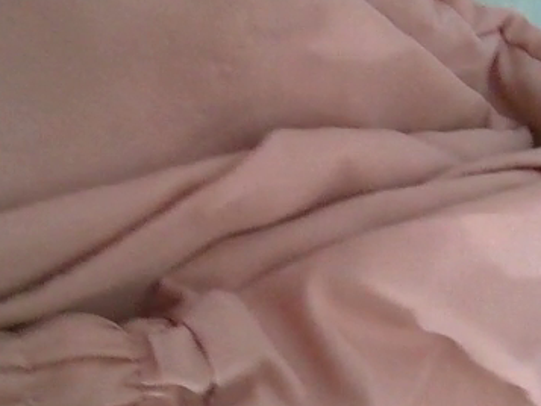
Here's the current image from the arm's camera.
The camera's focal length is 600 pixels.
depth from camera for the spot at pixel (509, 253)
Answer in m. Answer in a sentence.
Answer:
By my estimate, the spot at pixel (509, 253) is 0.151 m from the camera.
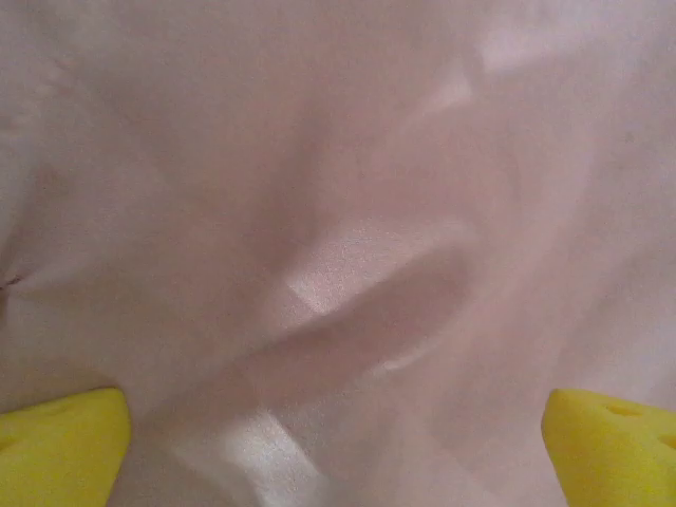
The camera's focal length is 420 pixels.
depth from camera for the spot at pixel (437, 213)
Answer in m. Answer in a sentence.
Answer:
By my estimate, the spot at pixel (437, 213) is 0.122 m from the camera.
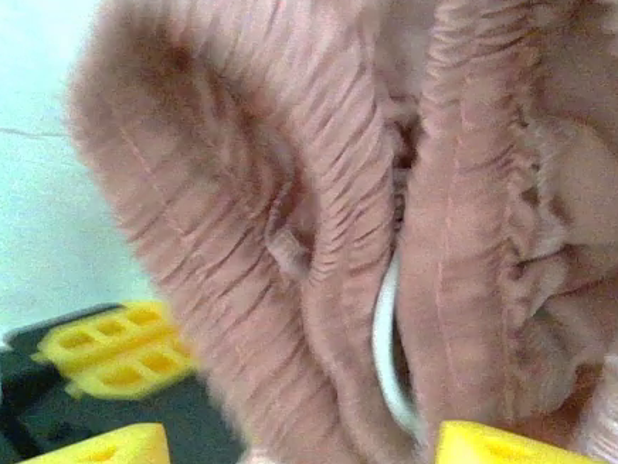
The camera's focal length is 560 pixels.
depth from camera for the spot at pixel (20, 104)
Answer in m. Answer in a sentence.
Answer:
By my estimate, the spot at pixel (20, 104) is 0.182 m from the camera.
